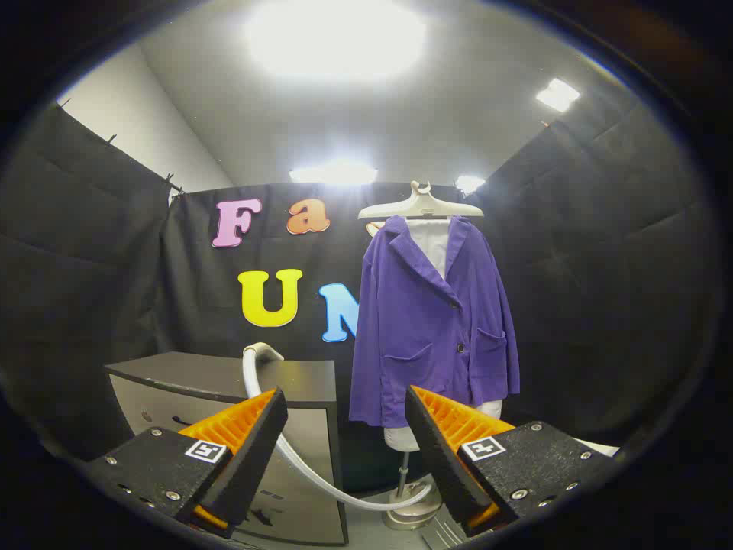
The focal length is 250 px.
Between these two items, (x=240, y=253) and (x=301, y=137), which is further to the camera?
(x=301, y=137)

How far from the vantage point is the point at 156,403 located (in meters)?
0.278

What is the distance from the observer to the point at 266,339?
3.406ft

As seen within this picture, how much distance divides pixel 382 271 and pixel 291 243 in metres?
0.786

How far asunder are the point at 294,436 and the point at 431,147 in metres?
3.205

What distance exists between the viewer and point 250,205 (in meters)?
1.236

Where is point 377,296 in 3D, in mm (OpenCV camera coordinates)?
(26, 56, 579)

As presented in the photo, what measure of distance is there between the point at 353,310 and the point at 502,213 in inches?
38.00

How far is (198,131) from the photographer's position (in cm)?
165.7

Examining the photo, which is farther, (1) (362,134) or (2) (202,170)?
(1) (362,134)

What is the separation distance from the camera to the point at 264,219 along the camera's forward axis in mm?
1238

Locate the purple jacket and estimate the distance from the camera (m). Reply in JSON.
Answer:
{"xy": [428, 328], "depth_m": 0.560}

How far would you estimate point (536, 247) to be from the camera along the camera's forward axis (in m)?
0.907

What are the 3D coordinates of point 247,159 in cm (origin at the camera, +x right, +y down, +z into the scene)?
(-136.9, -161.3, 244.1)

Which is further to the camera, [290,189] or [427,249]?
[290,189]

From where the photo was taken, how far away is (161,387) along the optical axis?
289 millimetres

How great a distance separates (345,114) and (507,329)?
8.161ft

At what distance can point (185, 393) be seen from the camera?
296 millimetres
